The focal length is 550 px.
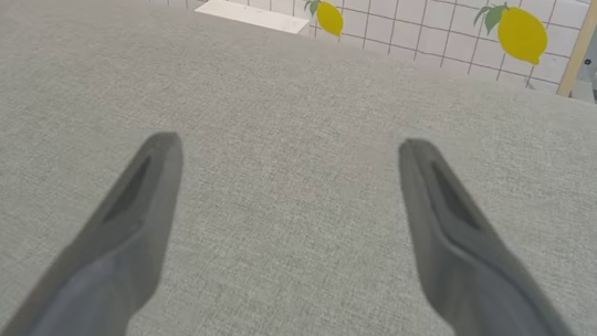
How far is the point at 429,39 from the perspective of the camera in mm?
957

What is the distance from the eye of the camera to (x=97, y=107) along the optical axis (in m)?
0.37

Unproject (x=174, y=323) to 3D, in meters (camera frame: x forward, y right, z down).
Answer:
(0.257, -0.057, 0.070)

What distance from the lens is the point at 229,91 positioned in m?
0.40

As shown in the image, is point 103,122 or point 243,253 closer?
point 243,253

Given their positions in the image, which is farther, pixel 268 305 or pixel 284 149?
pixel 284 149

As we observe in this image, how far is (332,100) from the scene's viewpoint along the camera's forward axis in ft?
1.32

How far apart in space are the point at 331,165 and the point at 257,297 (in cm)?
10.5

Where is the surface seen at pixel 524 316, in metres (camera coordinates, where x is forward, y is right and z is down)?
(0.075, 0.029, 0.019)

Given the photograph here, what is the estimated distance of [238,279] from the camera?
0.909ft

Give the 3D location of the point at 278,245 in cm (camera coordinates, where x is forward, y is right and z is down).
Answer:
(29.3, -1.1, 4.0)

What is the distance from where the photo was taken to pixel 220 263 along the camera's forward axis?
0.926ft

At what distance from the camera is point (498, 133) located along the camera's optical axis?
0.39m

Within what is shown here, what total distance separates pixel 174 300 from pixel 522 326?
215mm

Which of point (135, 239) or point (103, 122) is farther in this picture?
point (103, 122)

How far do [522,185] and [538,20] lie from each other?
2.059 ft

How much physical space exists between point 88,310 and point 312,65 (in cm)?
38.5

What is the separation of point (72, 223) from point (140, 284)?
0.743 feet

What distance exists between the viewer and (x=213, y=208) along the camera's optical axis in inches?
12.17

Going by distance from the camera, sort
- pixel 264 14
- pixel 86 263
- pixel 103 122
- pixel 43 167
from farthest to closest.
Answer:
pixel 264 14 → pixel 103 122 → pixel 43 167 → pixel 86 263

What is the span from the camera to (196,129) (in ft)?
1.19

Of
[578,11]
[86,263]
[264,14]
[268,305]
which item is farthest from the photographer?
[264,14]

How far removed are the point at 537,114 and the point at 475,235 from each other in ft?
1.20
